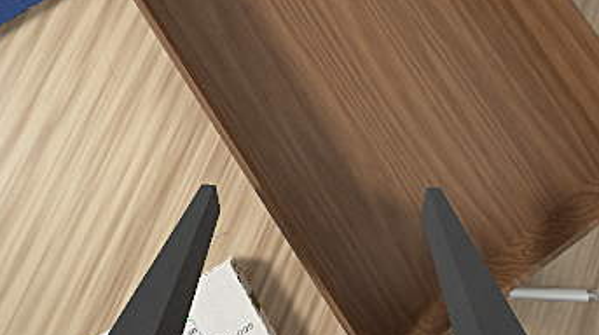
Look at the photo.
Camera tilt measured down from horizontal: 89 deg
